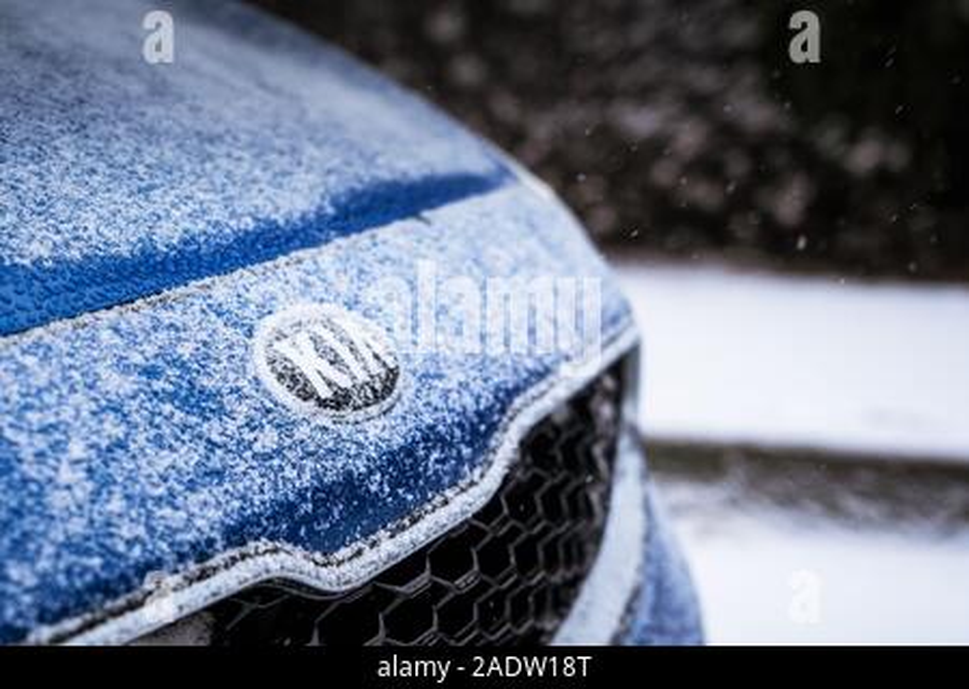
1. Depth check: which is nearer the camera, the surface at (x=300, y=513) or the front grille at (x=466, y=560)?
the surface at (x=300, y=513)
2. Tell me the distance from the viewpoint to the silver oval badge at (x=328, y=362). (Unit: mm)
approx. 843 millimeters
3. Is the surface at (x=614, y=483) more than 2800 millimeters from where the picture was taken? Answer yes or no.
no
